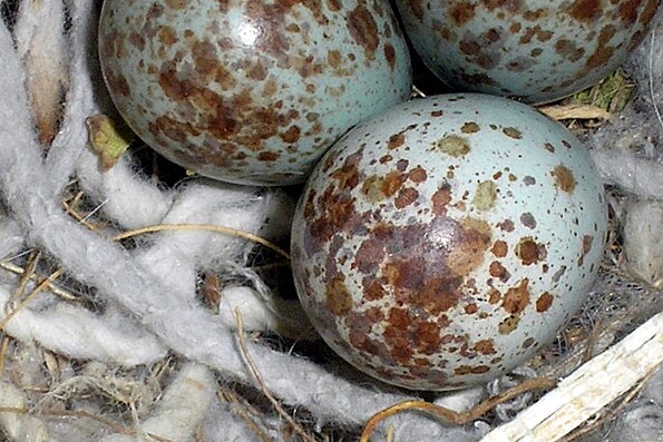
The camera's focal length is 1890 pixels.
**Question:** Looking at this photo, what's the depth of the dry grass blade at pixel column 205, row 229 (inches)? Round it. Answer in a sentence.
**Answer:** The depth of the dry grass blade at pixel column 205, row 229 is 6 in.

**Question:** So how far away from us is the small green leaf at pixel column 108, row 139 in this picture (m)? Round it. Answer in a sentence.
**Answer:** The small green leaf at pixel column 108, row 139 has a depth from the camera of 0.16 m.

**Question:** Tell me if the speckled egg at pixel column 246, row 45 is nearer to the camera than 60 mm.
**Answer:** No.

